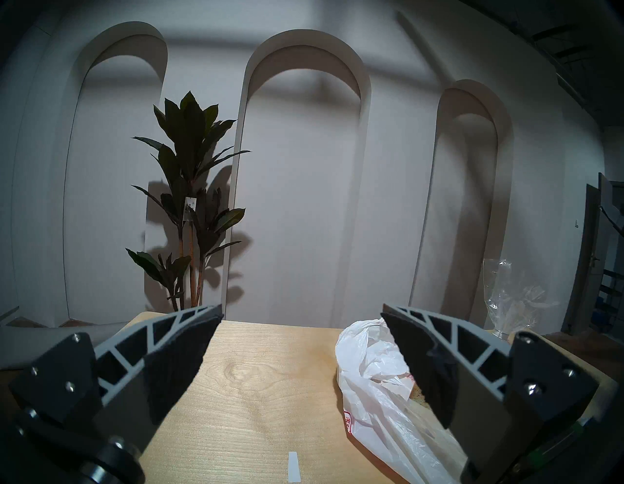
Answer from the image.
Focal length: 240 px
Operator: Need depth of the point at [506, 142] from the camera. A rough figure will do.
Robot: It's roughly 1.71 metres from the lens.
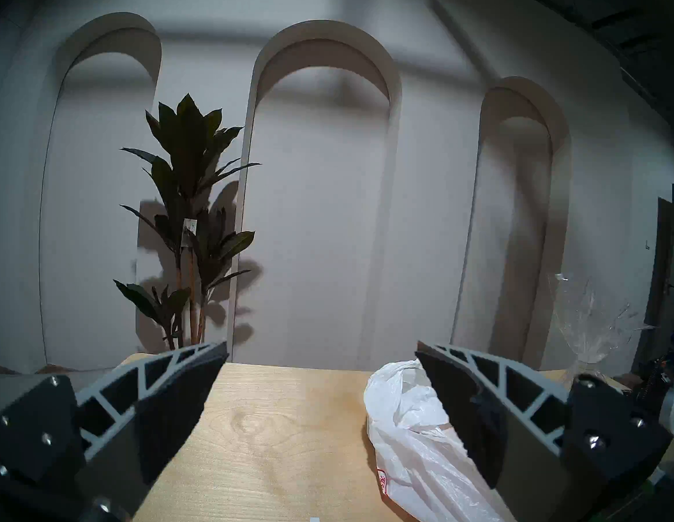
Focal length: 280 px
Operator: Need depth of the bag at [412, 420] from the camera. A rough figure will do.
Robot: It's roughly 0.41 metres from the lens.
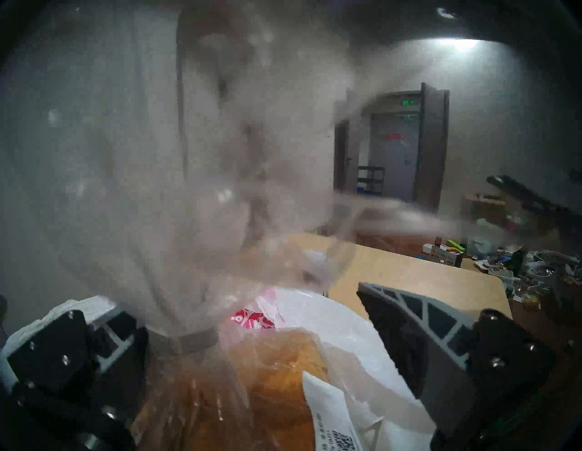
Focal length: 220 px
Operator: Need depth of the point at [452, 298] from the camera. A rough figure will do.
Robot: It's roughly 0.39 metres from the lens.
